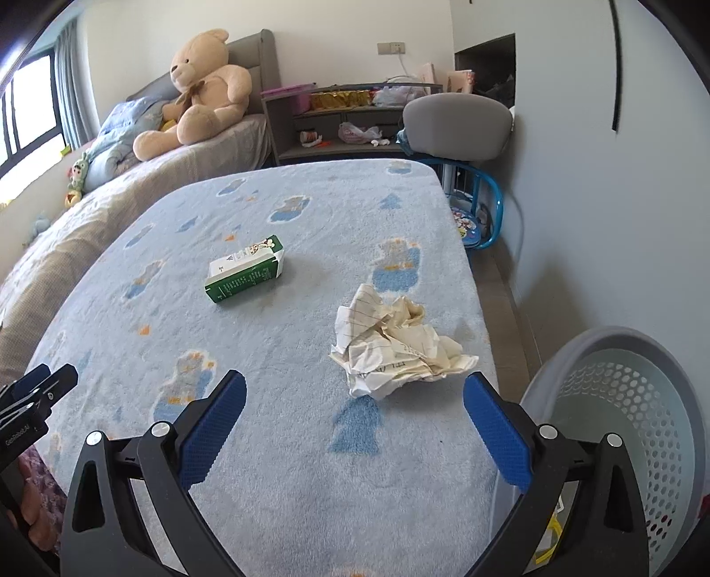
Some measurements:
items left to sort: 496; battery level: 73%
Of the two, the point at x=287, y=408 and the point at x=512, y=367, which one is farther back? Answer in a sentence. The point at x=512, y=367 lies farther out.
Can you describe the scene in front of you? I'm in a bedroom, looking over a soft light blue surface with a small green and white box and a crumpled piece of paper on it. A bed with a large teddy bear is at the back left, and low shelves stand against the far wall. A grey basket with holes in its side is on the right.
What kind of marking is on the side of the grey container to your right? Rows of small holes
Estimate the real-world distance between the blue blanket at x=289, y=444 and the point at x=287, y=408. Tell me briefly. Looks like 3 cm.
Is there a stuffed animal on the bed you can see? Yes, a big teddy bear is sitting on the bed.
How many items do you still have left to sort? 496 items
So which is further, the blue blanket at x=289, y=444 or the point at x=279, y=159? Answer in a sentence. The more distant is the point at x=279, y=159.
